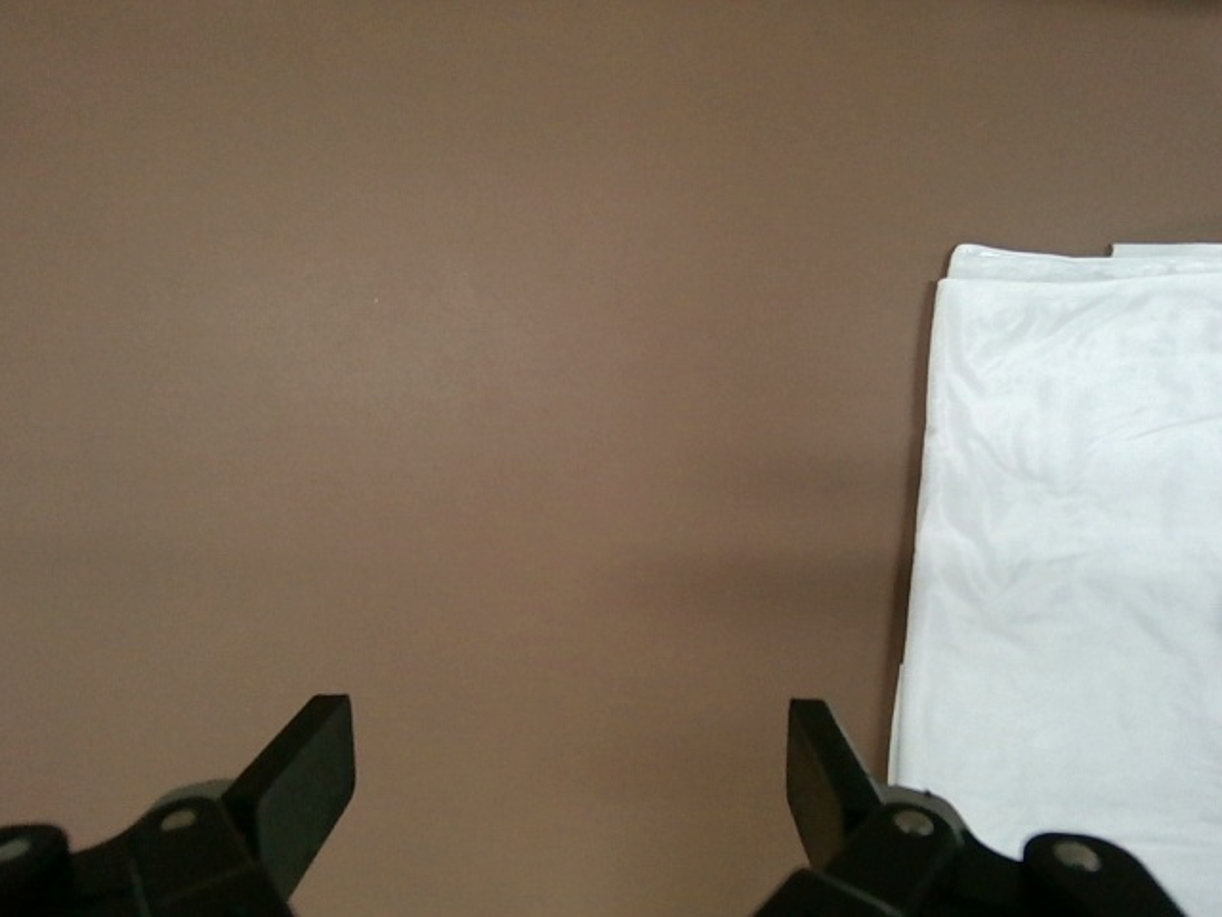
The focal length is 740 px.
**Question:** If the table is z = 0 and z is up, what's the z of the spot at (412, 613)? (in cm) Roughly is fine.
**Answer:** Its height is 0 centimeters.

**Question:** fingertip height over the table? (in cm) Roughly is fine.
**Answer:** The tips are 43 centimeters up.

